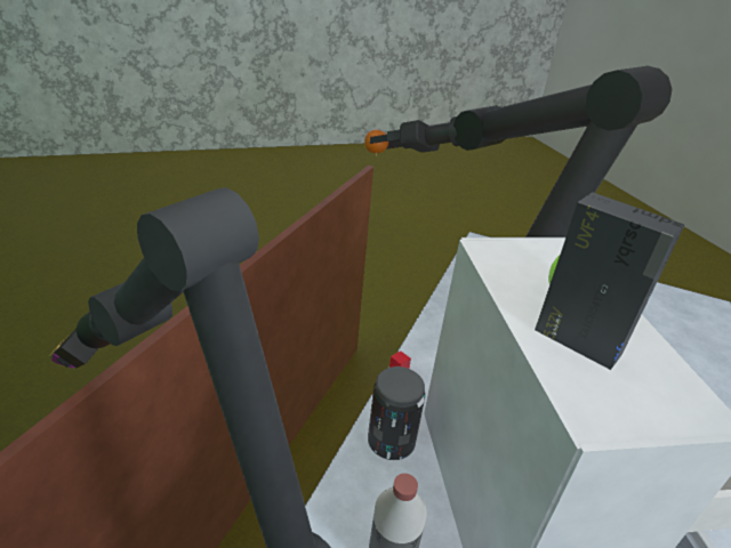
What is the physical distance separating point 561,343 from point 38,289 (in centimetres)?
231.0

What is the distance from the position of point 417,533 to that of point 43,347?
5.916ft

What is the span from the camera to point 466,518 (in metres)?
0.735

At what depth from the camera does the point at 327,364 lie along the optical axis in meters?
1.757

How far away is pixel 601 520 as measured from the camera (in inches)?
20.51

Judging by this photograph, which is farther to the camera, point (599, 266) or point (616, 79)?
point (616, 79)

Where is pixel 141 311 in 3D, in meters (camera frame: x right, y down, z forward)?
(-0.223, 0.037, 0.508)

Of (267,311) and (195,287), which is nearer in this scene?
(195,287)

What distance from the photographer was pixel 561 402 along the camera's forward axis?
1.626 ft

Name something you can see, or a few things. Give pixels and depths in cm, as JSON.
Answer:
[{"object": "box", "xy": [605, 276], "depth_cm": 50.4}, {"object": "bottle", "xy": [399, 515], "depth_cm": 62.9}, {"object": "jar", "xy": [395, 412], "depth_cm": 79.8}]

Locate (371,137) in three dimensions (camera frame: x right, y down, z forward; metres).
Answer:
(0.017, -0.362, 1.354)

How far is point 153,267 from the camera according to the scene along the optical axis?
15.26 inches

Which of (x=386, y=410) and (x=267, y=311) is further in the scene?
(x=267, y=311)

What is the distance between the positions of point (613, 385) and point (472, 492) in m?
0.289

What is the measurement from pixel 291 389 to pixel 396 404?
791 mm

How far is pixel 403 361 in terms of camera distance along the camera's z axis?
1.031 m

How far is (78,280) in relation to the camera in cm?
228.0

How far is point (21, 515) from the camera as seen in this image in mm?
718
